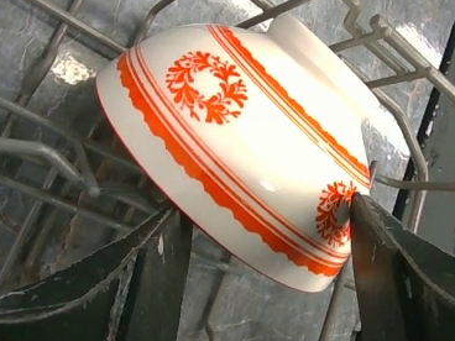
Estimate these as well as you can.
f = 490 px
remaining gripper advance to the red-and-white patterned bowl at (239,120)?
0.006 m
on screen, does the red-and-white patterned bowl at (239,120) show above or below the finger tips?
above
